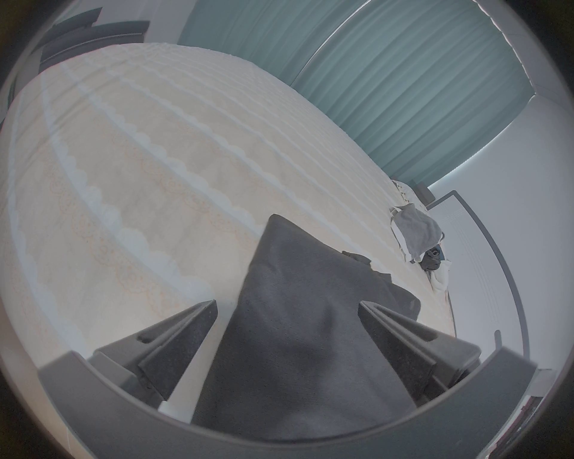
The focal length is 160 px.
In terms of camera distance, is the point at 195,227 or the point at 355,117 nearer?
the point at 195,227

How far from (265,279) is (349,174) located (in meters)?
0.409

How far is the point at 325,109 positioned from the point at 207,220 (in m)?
1.589

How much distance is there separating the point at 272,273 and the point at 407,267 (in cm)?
43.8

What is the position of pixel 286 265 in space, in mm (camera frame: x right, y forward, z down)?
(0, 131, 31)

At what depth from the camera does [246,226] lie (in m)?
0.138

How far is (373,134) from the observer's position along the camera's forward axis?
1194mm

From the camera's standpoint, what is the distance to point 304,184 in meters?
0.232

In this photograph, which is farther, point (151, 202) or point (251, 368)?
point (151, 202)

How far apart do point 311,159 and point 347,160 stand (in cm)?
25.9

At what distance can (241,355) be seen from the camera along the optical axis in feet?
0.253

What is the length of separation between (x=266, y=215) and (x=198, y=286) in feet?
0.303

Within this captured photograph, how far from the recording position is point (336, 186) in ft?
0.988

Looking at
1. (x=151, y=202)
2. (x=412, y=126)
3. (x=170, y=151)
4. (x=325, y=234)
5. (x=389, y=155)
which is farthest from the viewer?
(x=389, y=155)

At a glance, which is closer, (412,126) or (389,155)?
(412,126)

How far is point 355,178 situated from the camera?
424mm

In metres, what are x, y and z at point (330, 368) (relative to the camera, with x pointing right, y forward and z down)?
(0.037, 0.100, 0.117)

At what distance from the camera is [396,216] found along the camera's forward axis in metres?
0.448

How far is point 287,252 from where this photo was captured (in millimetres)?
138

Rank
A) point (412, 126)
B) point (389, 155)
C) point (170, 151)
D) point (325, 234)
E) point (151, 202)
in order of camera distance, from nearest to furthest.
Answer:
point (151, 202)
point (170, 151)
point (325, 234)
point (412, 126)
point (389, 155)

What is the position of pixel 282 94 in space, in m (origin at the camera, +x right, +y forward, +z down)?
(-0.015, 0.536, -0.579)

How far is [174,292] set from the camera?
0.268ft

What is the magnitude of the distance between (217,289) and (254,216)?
7.6 centimetres
